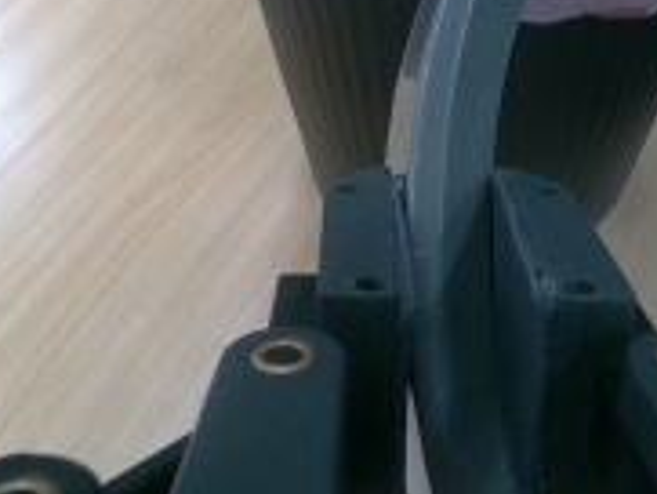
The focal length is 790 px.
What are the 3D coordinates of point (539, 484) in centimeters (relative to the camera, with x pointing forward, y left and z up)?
(8.2, -2.2, -2.4)

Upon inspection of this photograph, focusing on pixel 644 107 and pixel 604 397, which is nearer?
pixel 604 397

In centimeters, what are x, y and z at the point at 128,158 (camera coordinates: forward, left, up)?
(49.6, 12.4, 5.6)

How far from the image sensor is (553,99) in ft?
1.02

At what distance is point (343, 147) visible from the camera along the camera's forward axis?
380mm

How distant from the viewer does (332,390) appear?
6.9cm

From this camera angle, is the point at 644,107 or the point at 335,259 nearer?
the point at 335,259

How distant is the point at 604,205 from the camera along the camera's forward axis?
413 millimetres

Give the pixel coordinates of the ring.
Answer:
(466, 96)

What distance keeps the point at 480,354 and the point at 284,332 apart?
28mm

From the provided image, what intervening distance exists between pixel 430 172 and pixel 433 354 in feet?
0.07

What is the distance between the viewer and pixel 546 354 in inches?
3.03

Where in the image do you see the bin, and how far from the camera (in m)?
(328, 41), 0.312 m

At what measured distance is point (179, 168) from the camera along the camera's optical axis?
48.7 cm

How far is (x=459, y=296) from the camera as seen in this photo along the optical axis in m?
0.10

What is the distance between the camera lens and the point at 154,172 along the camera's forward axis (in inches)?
19.22

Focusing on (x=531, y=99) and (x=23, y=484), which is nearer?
(x=23, y=484)

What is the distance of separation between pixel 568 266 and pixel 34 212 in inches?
17.69

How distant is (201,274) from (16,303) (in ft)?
0.34
